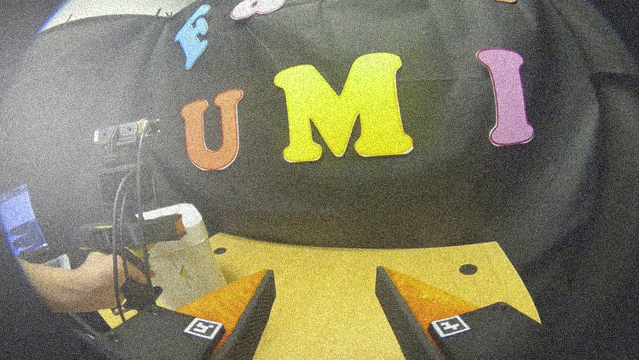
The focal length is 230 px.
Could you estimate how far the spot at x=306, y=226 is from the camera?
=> Around 27.8 in.
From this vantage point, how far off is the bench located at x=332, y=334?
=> Around 14.4 in.
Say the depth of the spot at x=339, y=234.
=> Around 27.1 in.
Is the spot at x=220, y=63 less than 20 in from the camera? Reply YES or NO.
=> NO.
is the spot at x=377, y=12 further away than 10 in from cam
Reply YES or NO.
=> YES.
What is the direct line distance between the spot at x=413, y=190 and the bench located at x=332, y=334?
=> Around 17.6 in.
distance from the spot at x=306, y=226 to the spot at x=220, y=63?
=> Around 28.1 in.
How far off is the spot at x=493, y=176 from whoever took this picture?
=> Around 18.5 in.
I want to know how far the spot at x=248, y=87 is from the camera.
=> Around 24.8 in.
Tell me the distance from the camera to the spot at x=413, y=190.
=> Around 21.8 in.
